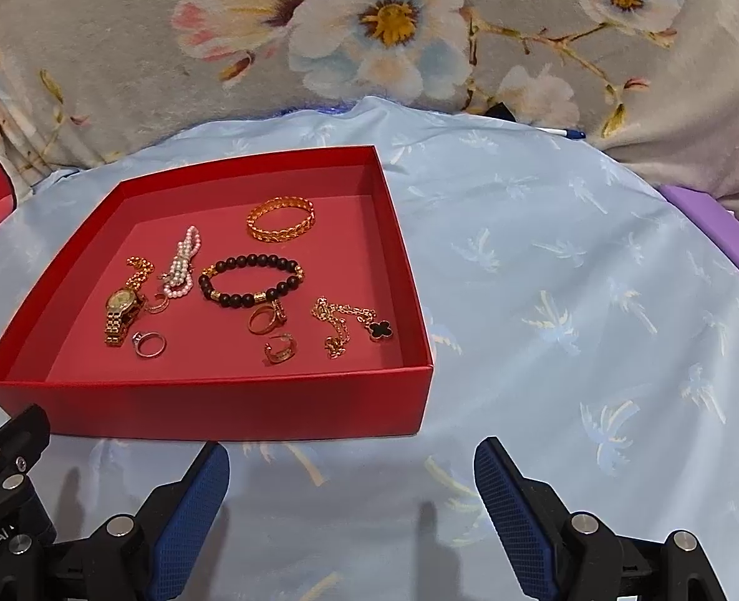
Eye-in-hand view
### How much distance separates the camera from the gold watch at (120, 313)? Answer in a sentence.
In this image, the depth of the gold watch at (120, 313) is roughly 0.209 m.

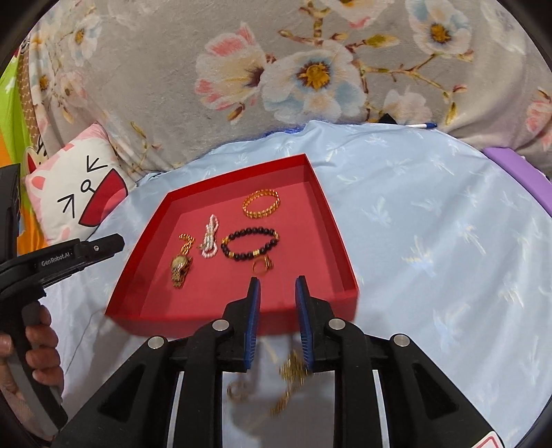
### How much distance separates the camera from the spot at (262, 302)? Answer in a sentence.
In this image, the depth of the spot at (262, 302) is roughly 0.195 m.

